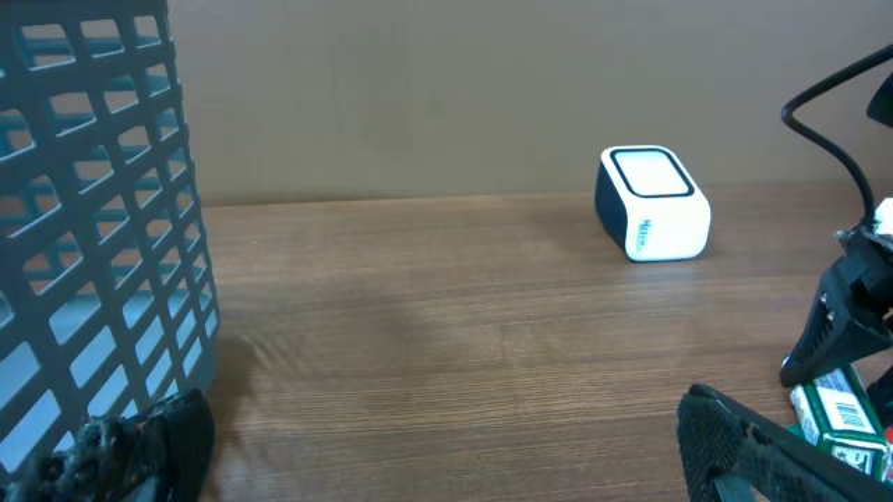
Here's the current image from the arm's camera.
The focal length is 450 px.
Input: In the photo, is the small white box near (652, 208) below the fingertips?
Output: no
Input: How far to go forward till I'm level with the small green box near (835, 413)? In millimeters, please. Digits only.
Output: 121
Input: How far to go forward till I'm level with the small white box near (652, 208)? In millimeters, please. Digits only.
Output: 351
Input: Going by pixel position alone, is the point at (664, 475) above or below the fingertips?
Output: below
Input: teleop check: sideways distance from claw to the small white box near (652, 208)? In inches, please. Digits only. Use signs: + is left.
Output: -7.9
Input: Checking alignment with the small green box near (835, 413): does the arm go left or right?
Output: right
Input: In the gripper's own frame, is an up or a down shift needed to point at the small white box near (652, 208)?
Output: down
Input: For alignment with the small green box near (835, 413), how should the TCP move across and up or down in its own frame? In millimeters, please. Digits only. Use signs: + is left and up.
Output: (-223, -125)
